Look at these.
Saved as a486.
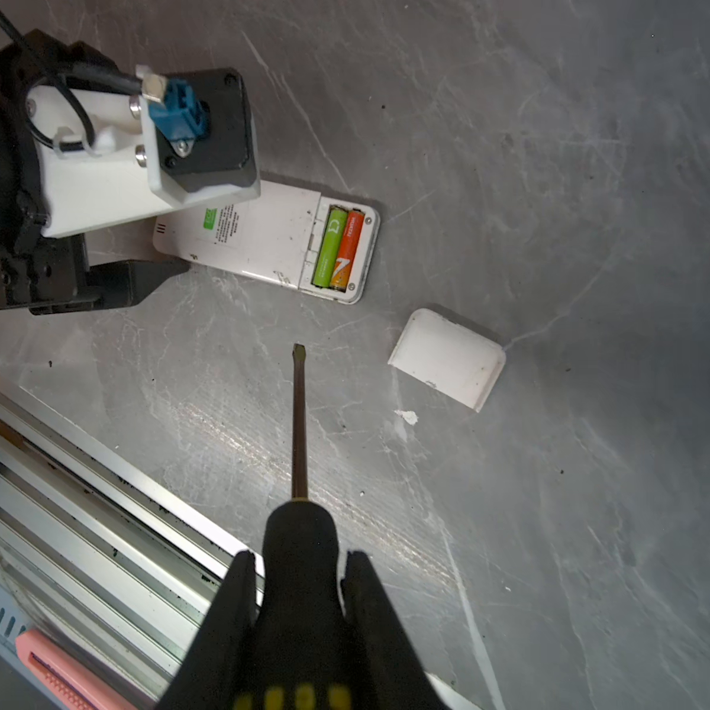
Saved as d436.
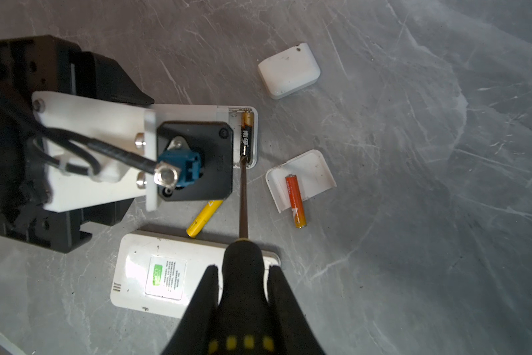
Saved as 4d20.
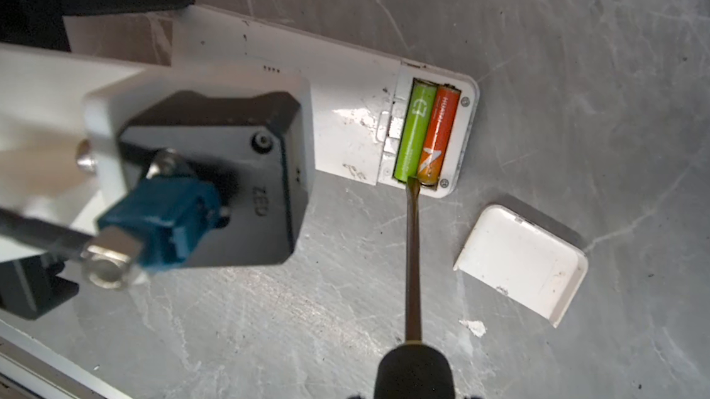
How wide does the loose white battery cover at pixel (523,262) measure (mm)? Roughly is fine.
36 mm
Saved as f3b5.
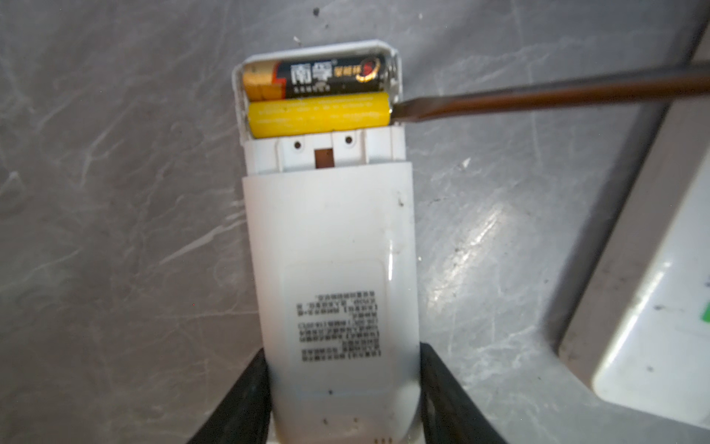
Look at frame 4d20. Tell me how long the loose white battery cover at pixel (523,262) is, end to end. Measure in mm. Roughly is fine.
59 mm
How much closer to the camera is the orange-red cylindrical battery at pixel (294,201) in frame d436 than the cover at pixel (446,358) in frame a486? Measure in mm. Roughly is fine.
30 mm
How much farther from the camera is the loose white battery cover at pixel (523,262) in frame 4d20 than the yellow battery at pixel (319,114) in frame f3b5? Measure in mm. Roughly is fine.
135 mm
